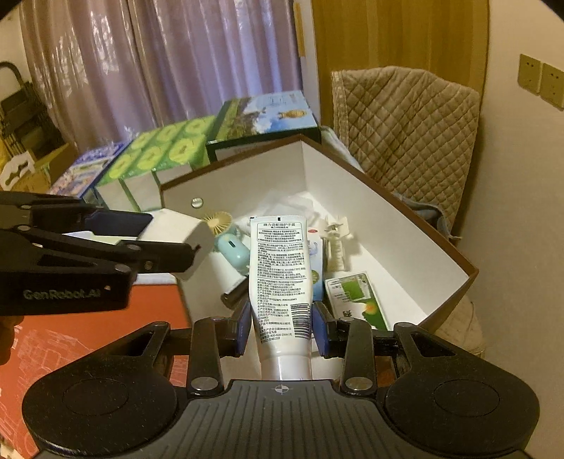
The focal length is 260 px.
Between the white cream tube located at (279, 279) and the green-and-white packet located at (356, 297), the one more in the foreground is the white cream tube.
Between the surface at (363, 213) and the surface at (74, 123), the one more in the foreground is the surface at (363, 213).
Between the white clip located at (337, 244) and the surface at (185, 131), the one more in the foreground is the white clip located at (337, 244).
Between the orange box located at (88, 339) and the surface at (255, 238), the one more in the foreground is the surface at (255, 238).
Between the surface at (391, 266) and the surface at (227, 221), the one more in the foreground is the surface at (391, 266).
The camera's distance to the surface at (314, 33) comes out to 46 centimeters.
